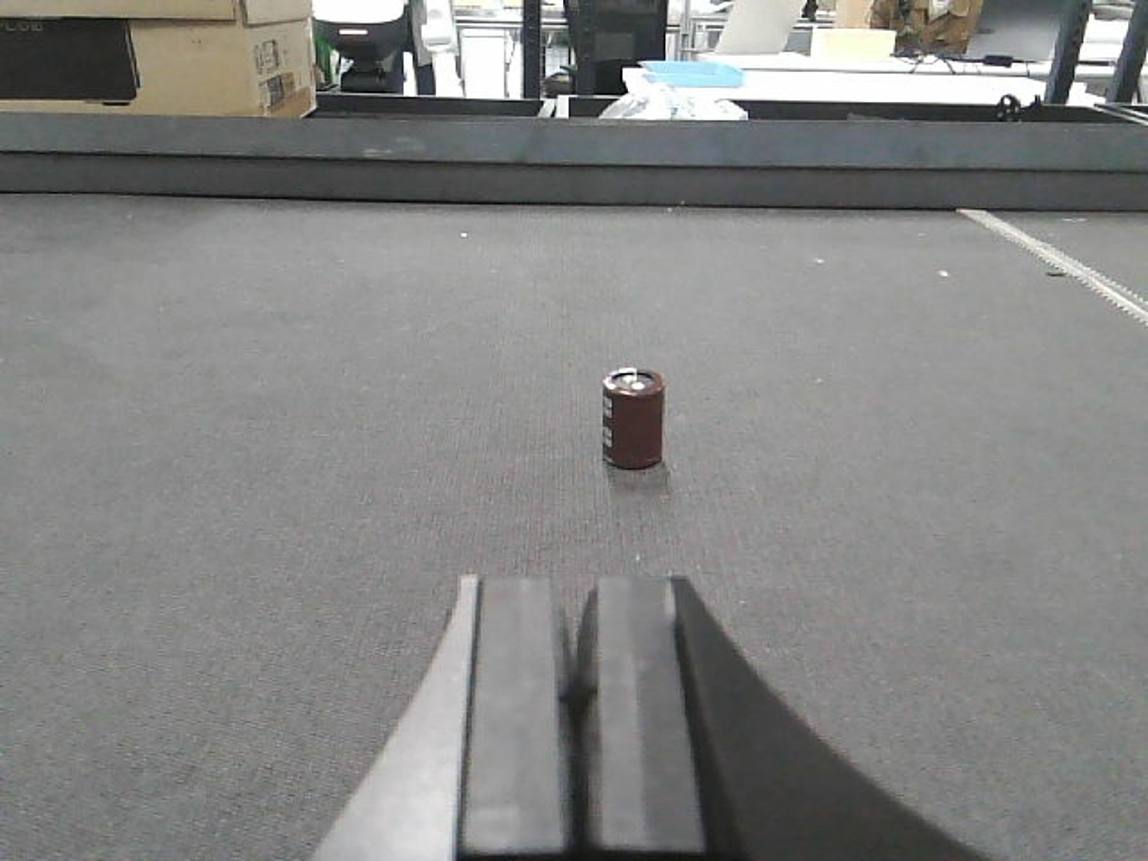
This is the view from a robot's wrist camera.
Query: What's the cylindrical capacitor near (634, 418)'s width?
Result: Around 29 mm.
Query: In the real world, how long is the cylindrical capacitor near (634, 418)?
Result: Around 51 mm.
